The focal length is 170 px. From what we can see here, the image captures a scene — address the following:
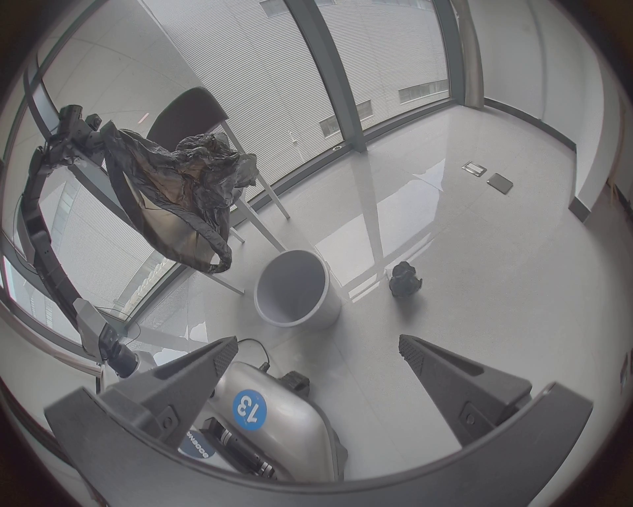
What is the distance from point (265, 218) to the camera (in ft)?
3.572

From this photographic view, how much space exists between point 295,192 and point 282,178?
170mm

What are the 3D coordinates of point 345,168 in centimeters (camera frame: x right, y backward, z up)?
(19.8, -106.3, 56.9)

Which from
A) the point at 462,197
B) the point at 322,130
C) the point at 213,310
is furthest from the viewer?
the point at 322,130

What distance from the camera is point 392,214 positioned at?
0.739 meters

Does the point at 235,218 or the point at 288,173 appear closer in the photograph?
the point at 235,218

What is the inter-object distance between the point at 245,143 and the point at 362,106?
0.894 metres

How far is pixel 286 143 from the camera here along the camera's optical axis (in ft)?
3.337

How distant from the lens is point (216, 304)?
0.855 metres

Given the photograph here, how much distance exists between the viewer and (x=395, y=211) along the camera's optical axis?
29.20 inches

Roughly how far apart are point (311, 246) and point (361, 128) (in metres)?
0.880

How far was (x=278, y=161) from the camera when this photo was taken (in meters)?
1.082

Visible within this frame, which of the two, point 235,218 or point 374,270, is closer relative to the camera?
point 235,218

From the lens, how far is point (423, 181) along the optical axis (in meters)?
0.768

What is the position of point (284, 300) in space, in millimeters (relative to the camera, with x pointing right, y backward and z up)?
(-114, -590, -165)

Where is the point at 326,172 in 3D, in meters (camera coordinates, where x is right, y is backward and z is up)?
(0.073, -1.115, 0.562)

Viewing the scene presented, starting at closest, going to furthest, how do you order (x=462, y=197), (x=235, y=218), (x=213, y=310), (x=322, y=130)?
1. (x=235, y=218)
2. (x=462, y=197)
3. (x=213, y=310)
4. (x=322, y=130)

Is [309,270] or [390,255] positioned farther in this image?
[390,255]

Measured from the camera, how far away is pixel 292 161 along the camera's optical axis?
1123 mm

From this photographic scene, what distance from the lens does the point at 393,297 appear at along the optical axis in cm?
55.7

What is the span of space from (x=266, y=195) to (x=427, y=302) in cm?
110.4

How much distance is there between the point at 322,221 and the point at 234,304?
62.0 cm

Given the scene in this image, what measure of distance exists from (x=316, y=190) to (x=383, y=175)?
16.41 inches
